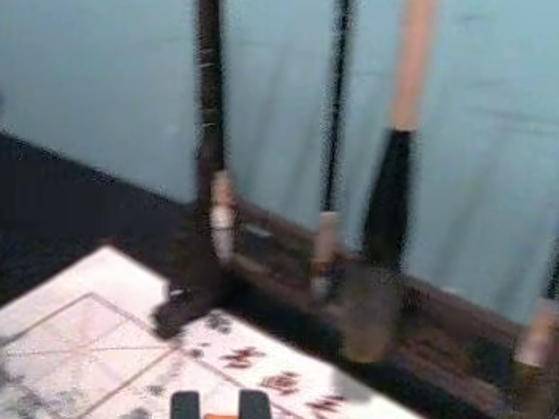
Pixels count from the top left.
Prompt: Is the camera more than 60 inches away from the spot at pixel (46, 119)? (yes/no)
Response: No.

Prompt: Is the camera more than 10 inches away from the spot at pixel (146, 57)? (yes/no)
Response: Yes.

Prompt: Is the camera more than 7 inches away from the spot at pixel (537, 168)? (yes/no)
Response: Yes.

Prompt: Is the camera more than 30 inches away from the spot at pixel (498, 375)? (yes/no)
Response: No.

